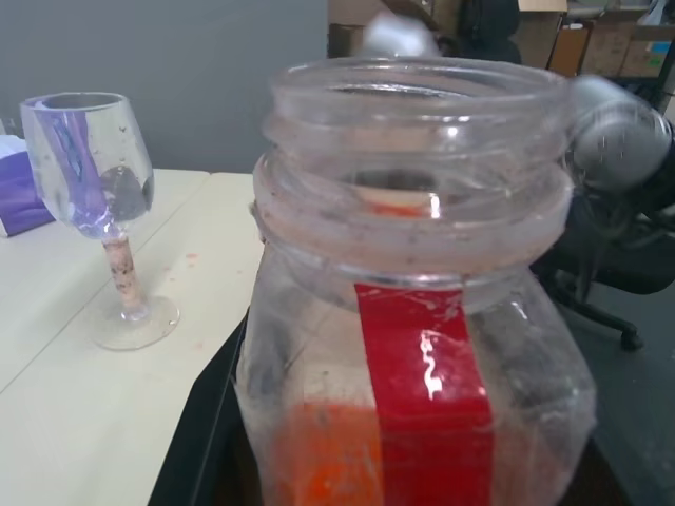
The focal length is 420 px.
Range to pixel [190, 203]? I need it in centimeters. It's 54.7 centimeters away.
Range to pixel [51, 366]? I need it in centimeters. It's 30.7 centimeters away.
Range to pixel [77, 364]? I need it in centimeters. It's 30.9 centimeters away.
